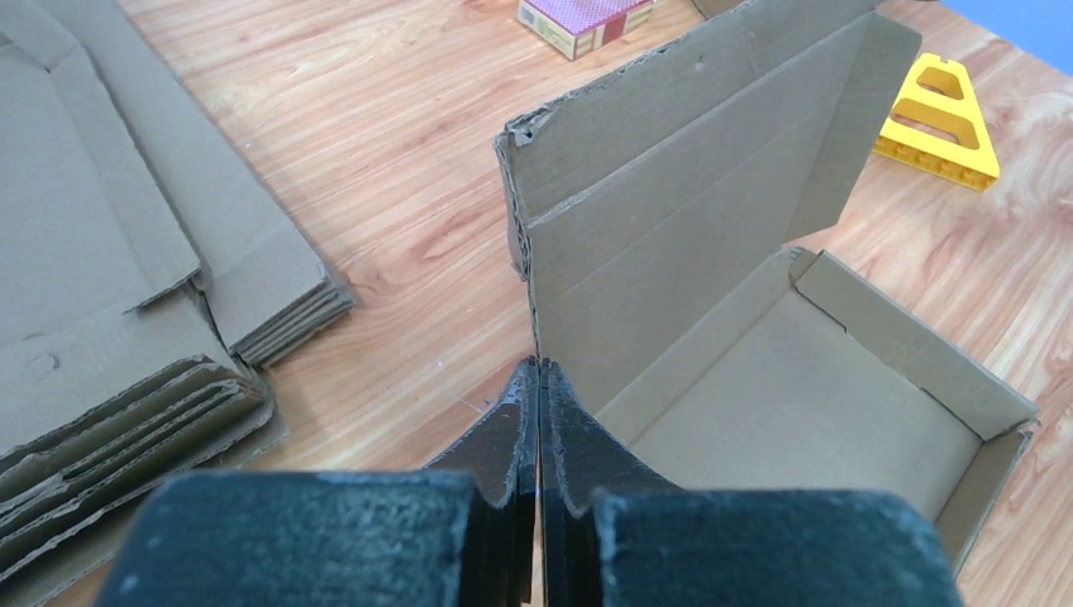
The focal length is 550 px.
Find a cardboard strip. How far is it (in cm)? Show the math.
Position in the image: (944, 372)
Endpoints: (897, 370), (930, 328)
Apparent size = √((930 - 897)² + (370 - 328)²) = 53 px
Real size ≈ 3.0 cm
Distance from the camera = focal length · real size / apparent size = 550 · 3.0 / 53 = 31.1 cm
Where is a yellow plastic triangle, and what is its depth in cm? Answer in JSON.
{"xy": [936, 104], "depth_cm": 40.7}
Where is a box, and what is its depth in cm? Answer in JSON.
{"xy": [769, 382], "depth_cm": 29.6}
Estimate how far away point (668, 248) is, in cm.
20.5
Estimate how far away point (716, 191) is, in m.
0.206
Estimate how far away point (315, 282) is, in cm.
25.4
